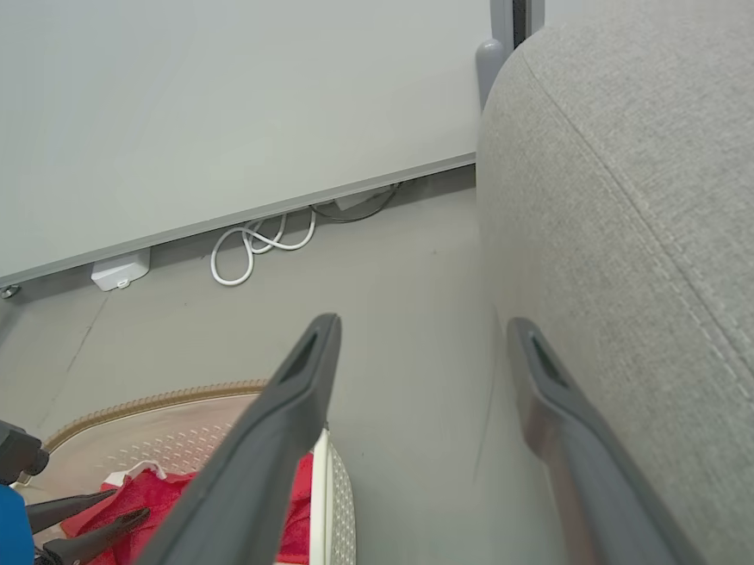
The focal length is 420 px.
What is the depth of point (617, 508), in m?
0.061
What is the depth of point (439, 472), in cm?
45.5
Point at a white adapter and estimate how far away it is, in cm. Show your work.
Location: (119, 269)
Edge pixels: (91, 279), (149, 264)
Size in pixels = √((149 - 91)² + (279 - 264)²) = 60 px
Physical size ≈ 10.2 cm
Depth = focal length × physical size / size in pixels = 420 × 10.2 / 60 = 71.4 cm
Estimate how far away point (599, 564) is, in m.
0.058
